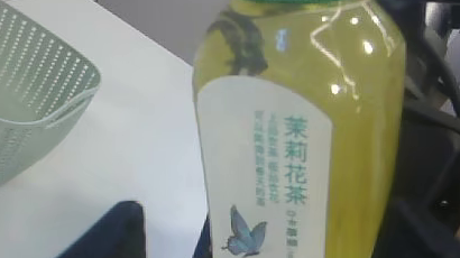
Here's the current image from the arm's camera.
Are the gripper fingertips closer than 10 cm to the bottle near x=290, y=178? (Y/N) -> Y
